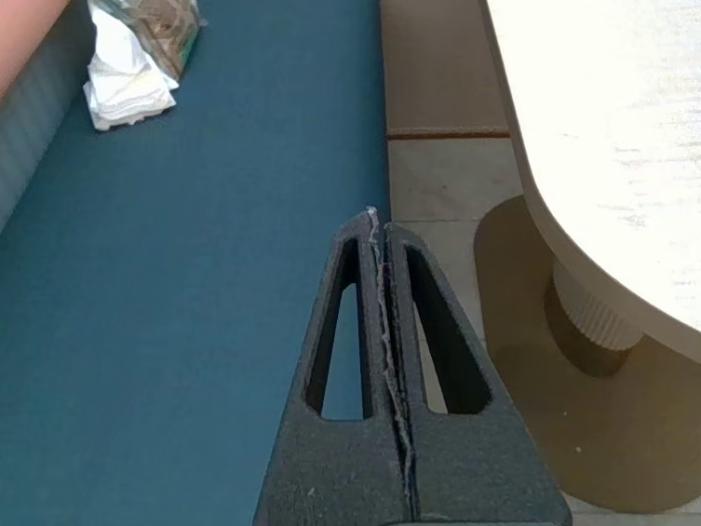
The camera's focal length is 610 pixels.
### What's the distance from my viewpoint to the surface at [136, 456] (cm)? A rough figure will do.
54 centimeters

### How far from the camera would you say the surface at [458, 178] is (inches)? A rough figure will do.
60 inches

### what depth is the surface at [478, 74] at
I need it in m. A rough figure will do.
1.51 meters

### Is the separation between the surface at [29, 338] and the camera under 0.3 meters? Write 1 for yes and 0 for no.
0

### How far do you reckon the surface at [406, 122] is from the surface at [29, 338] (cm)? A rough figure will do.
119 centimeters

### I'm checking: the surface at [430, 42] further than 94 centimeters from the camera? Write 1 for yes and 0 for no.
1

